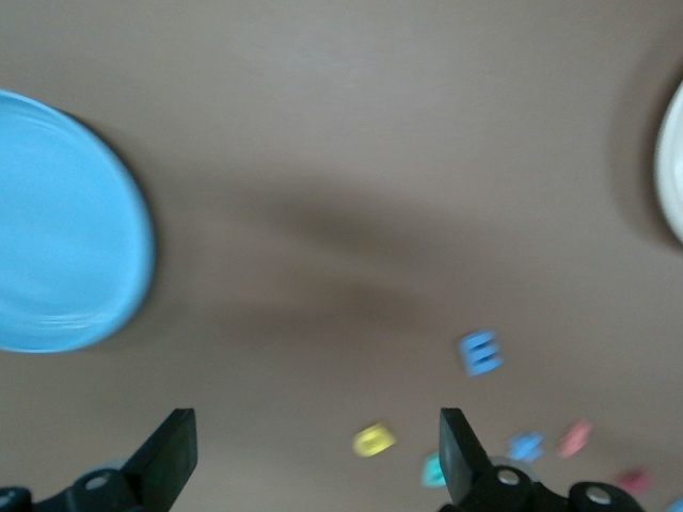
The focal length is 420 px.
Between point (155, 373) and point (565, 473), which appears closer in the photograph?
point (155, 373)

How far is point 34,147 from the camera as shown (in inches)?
12.02

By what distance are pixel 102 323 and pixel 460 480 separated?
0.312 m

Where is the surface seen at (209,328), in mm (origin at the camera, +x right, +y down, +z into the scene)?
(-117, 58, 357)

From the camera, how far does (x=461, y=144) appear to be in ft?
1.030

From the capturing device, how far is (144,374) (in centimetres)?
37.0

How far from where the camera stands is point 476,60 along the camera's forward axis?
29.7cm

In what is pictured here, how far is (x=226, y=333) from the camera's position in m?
0.358

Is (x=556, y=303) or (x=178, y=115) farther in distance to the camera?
(x=556, y=303)

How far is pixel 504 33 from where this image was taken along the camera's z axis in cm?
29.2

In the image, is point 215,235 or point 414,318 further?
point 414,318

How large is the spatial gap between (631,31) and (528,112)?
3.37 inches

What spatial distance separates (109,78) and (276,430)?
0.325 meters

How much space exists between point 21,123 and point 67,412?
0.840 feet

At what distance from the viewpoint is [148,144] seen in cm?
31.1

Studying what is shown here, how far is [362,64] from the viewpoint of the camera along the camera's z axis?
297mm

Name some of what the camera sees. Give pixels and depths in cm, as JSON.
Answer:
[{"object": "blue plate", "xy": [64, 223], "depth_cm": 32.3}]

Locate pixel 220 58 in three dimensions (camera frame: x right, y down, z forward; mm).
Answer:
(-89, -145, 295)
